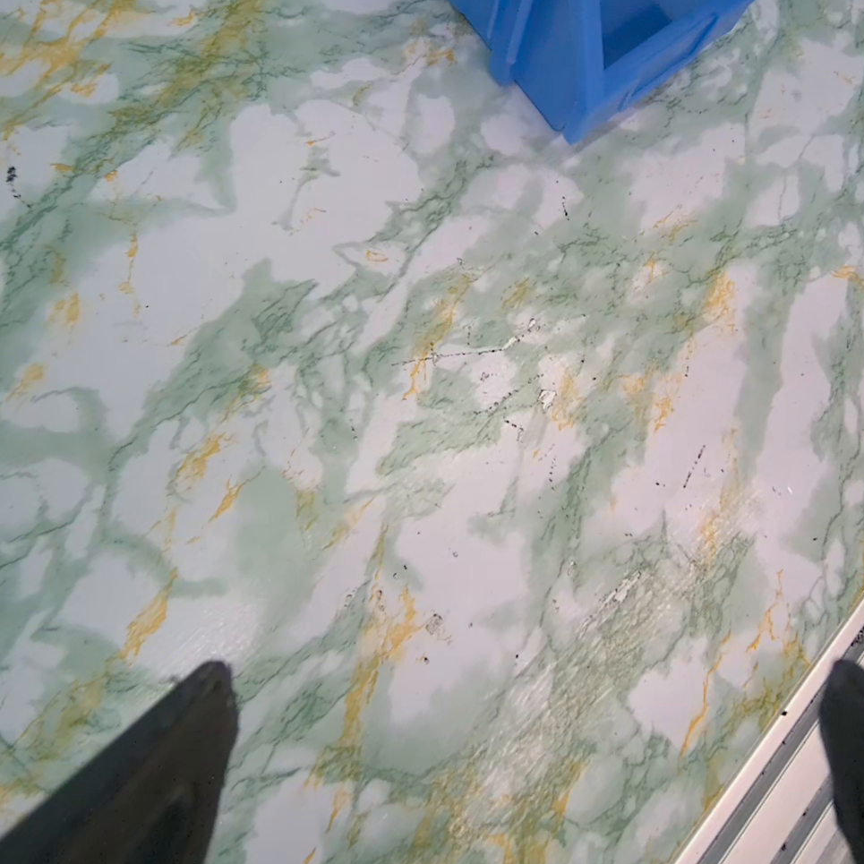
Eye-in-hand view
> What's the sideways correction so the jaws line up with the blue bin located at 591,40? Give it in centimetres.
4.2 cm right, roughly.
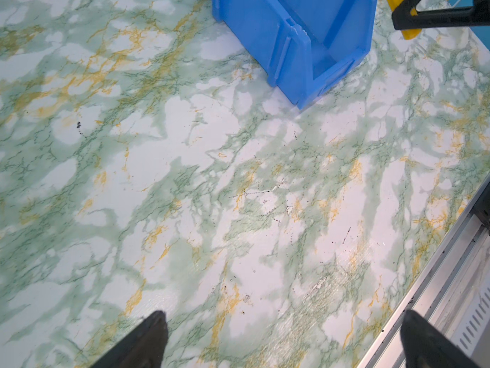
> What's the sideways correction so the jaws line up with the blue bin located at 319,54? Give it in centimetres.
7.5 cm right, roughly.
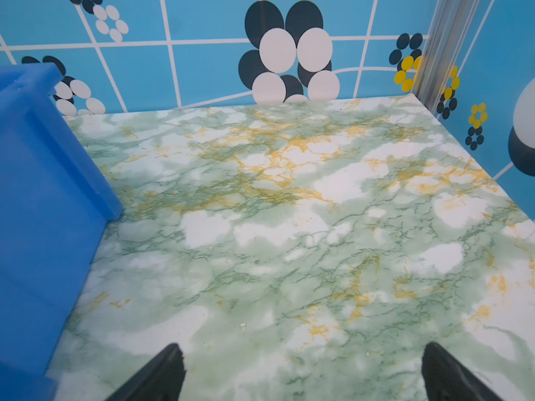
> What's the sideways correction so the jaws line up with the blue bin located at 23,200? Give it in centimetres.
15.9 cm left, roughly.
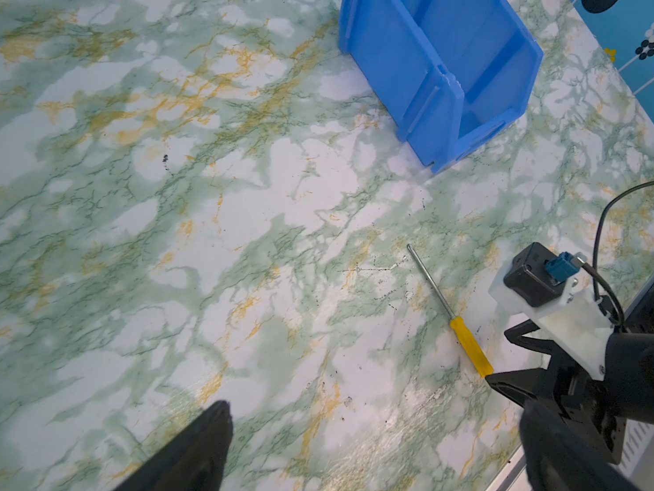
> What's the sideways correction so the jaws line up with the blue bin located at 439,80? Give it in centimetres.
7.2 cm right, roughly.
